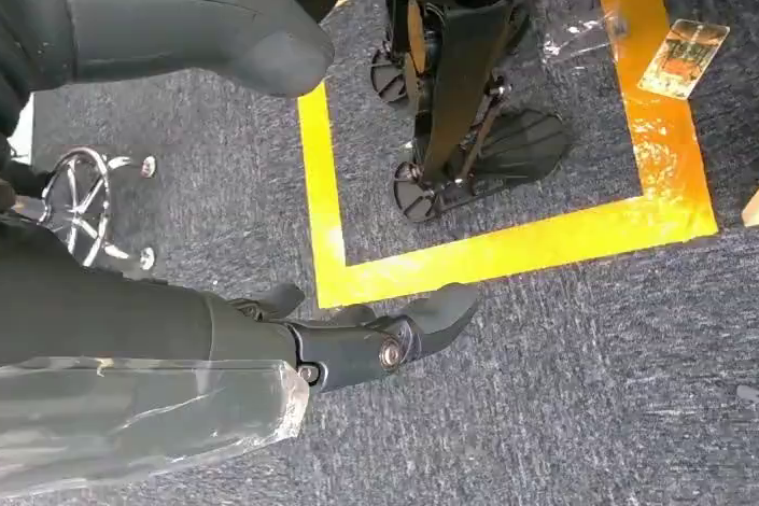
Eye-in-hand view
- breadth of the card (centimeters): 5.4
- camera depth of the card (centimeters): 51.3
